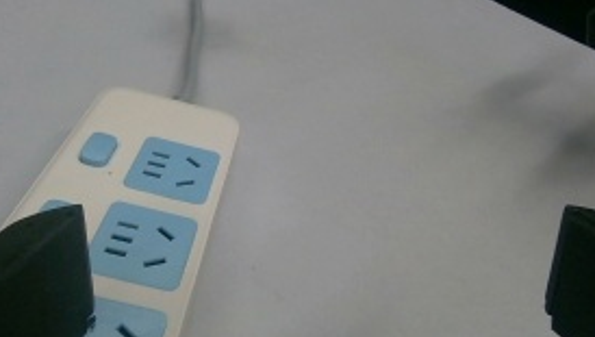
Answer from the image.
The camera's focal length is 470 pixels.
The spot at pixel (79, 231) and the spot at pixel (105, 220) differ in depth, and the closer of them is the spot at pixel (79, 231).
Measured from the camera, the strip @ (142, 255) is 16.8 cm away.
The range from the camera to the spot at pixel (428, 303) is 22.0 cm.
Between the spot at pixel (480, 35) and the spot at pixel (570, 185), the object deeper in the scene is the spot at pixel (480, 35).
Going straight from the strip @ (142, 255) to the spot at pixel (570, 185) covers 28.3 cm.
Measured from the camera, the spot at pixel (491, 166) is 31.6 cm away.
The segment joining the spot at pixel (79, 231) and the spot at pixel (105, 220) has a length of 10.1 cm.
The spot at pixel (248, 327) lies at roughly 18.9 cm from the camera.
